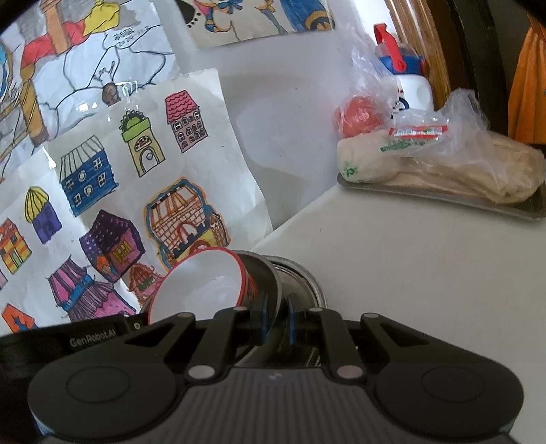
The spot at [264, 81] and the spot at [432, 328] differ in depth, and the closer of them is the spot at [432, 328].
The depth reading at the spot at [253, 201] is 30.3cm.
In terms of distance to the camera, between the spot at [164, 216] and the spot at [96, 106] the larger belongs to the spot at [164, 216].
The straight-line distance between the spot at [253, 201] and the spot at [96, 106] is 21.1cm.
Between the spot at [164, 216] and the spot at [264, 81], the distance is 20.3cm.
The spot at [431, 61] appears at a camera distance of 29.2cm.
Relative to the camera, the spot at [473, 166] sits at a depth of 21.0cm.
